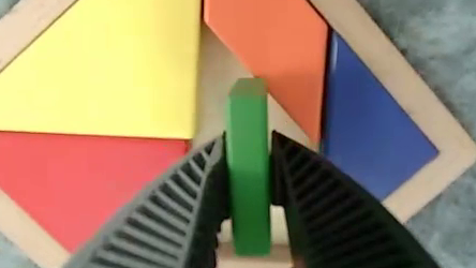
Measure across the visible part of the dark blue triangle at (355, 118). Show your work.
Real size ≈ 2.5 cm
Edge pixels: (322, 147), (387, 91)
Size in pixels = √((387 - 322)² + (147 - 91)²) = 86 px
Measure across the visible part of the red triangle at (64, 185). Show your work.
Real size ≈ 3.3 cm
Edge pixels: (62, 244), (67, 135)
Size in pixels = √((67 - 62)² + (244 - 135)²) = 109 px
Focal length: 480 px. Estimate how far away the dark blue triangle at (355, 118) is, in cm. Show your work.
Depth = focal length · real size / size in pixels = 480 · 2.5 / 86 = 14.0 cm
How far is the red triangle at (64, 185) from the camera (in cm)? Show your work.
Depth = focal length · real size / size in pixels = 480 · 3.3 / 109 = 14.5 cm
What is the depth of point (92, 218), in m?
0.141
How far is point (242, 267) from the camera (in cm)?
15.1
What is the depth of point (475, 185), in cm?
15.7
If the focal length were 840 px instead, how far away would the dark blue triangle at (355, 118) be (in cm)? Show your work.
Depth = focal length · real size / size in pixels = 840 · 2.5 / 86 = 24.4 cm
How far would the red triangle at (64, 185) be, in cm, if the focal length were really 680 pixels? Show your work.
Depth = focal length · real size / size in pixels = 680 · 3.3 / 109 = 20.6 cm
